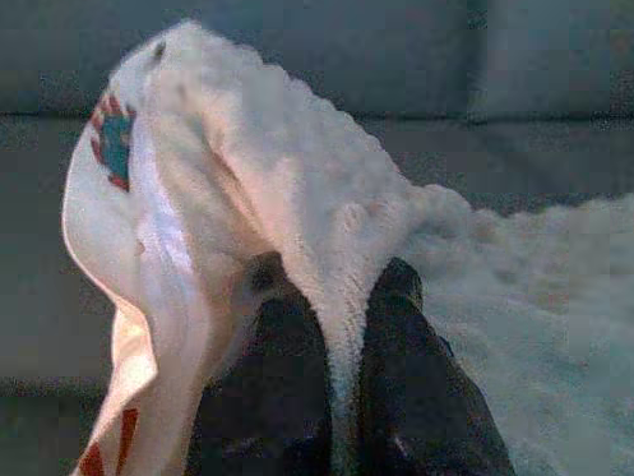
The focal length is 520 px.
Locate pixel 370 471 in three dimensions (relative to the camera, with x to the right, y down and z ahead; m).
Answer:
(0.006, 0.028, 0.063)

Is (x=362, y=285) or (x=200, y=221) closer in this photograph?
(x=362, y=285)

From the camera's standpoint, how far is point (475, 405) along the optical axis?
0.06 metres

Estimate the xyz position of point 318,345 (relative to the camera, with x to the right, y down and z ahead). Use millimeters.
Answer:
(0, 14, 68)

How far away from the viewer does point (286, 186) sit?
3.94 inches

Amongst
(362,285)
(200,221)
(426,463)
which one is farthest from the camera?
(200,221)

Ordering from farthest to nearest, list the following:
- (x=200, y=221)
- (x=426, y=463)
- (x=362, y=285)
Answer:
1. (x=200, y=221)
2. (x=362, y=285)
3. (x=426, y=463)

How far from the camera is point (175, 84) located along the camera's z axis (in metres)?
0.15

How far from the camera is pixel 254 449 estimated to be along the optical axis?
0.06 m

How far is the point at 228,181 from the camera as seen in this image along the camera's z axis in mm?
124

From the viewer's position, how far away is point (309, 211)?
0.304ft

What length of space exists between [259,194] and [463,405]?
0.186 feet

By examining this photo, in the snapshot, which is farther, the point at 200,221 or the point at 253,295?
the point at 200,221

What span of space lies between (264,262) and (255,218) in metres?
0.03

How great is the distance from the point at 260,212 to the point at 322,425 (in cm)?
5.0

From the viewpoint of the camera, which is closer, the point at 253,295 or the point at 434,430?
the point at 434,430

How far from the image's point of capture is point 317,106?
0.16 meters

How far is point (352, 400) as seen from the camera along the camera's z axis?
6.8cm

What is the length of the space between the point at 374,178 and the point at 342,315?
72 mm

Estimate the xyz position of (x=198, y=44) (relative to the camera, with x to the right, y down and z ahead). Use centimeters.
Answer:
(-3.8, -6.3, 16.7)

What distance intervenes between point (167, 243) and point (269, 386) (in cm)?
6.9

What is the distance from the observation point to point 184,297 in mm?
111
